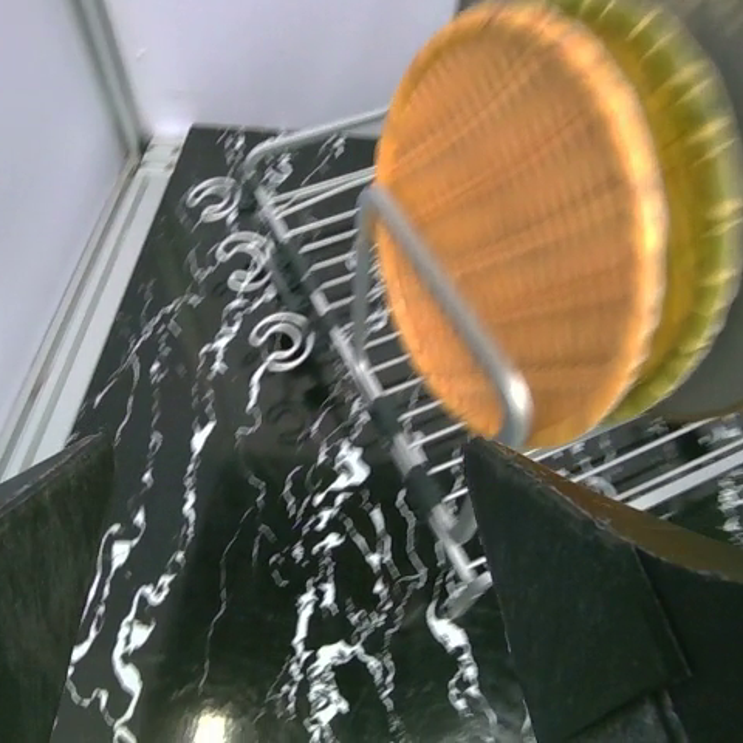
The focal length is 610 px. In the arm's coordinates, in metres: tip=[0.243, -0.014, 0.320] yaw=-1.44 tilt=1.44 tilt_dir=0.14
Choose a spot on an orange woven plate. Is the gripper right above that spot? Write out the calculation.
Orange woven plate: pixel (514, 155)
Going straight down, the gripper lands at: (315, 652)
Gap right in the picture ≈ 0.079 m
Gap up in the picture ≈ 0.123 m
Picture right, in the arm's axes = (cos(yaw), sin(yaw)) = (cos(-1.44), sin(-1.44)) = (0.130, -0.991)
Picture up, in the arm's axes = (-sin(yaw), cos(yaw)) = (0.991, 0.130)
Move = gap right × picture right + gap up × picture up = 0.079 × (0.130, -0.991) + 0.123 × (0.991, 0.130) = (0.132, -0.062) m
New position = tip + move = (0.243, -0.014) + (0.132, -0.062) = (0.375, -0.076) m
Distance to move = √(0.132² + (-0.062)²) = 0.146 m
Lined up (within 0.02 m)? 0.146 ≥ 0.02, so no
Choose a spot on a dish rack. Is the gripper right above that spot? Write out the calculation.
Dish rack: pixel (646, 463)
Going straight down, the gripper lands at: (315, 652)
Gap right in the picture ≈ 0.263 m
Gap up in the picture ≈ 0.137 m
Picture right, in the arm's axes = (cos(yaw), sin(yaw)) = (cos(-1.44), sin(-1.44)) = (0.130, -0.991)
Picture up, in the arm's axes = (-sin(yaw), cos(yaw)) = (0.991, 0.130)
Move = gap right × picture right + gap up × picture up = 0.263 × (0.130, -0.991) + 0.137 × (0.991, 0.130) = (0.170, -0.243) m
New position = tip + move = (0.243, -0.014) + (0.170, -0.243) = (0.413, -0.257) m
Distance to move = √(0.170² + (-0.243)²) = 0.297 m
Lined up (within 0.02 m)? 0.297 ≥ 0.02, so no
